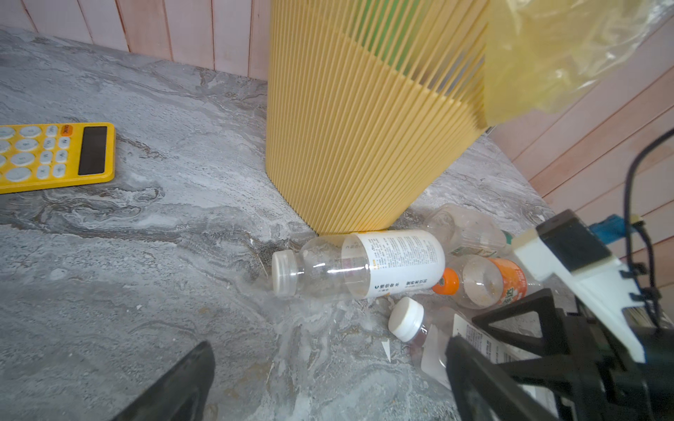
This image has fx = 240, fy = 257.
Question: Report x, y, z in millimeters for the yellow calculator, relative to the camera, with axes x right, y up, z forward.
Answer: (-285, 67, 243)

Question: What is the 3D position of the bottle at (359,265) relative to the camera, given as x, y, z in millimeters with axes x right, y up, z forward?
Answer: (27, -45, 227)

